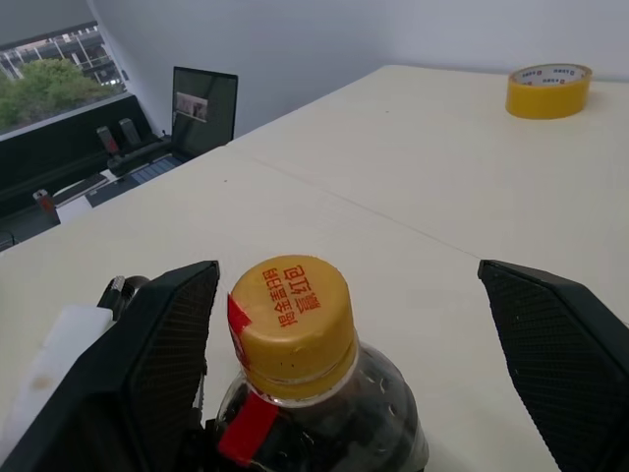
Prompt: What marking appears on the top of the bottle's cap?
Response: The top of the cap bears red Chinese characters.

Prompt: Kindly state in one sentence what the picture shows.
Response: The picture shows a capped bottle of dark liquid positioned between the black fingers of a gripper at a pale table.

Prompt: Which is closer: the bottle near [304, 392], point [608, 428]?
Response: point [608, 428]

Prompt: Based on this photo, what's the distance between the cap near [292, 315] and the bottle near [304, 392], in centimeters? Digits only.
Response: 2.1

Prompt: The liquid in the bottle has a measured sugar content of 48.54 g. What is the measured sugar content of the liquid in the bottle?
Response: 48.54 g

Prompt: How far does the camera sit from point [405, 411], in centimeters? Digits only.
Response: 11.8

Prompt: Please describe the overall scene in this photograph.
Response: A bottle of dark liquid with a yellow-orange cap stands between two black gripper fingers over a pale tabletop. A roll of yellow tape rests farther back on the table. To the left, a dark screen and other items are visible near a window that looks out on greenery and a building.

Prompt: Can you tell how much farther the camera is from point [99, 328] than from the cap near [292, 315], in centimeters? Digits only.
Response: 2.3

